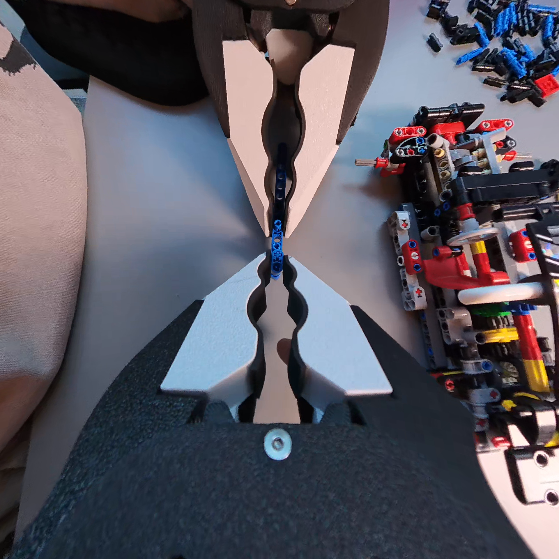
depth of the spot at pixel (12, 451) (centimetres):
15.2
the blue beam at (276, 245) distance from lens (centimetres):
15.5
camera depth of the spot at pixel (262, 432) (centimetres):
5.1
